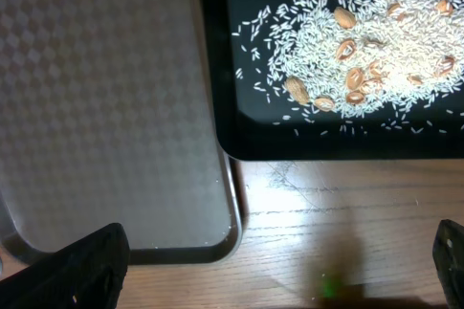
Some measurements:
[INFO] fingertip-to-black tray seen at (259, 127) distance: 20.8 centimeters
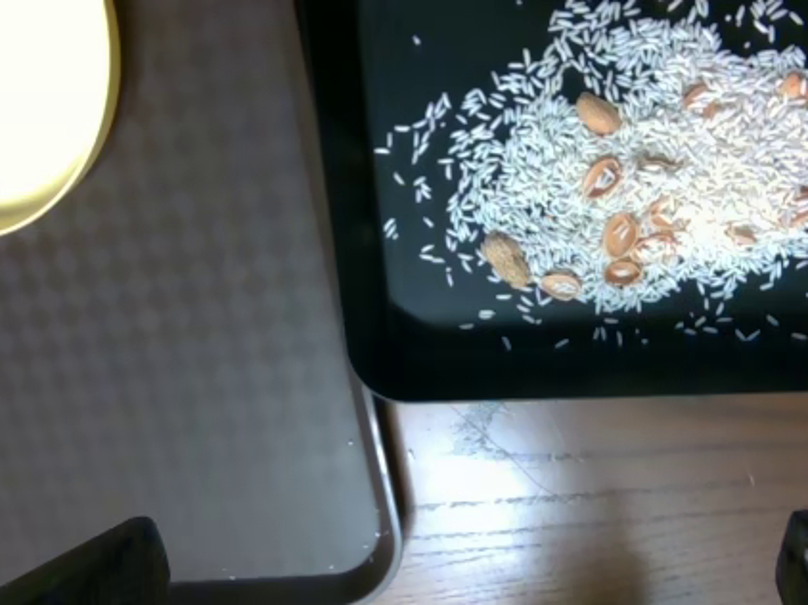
[INFO] fingertip-to-black tray seen at (408, 314) distance: 21.1 centimeters
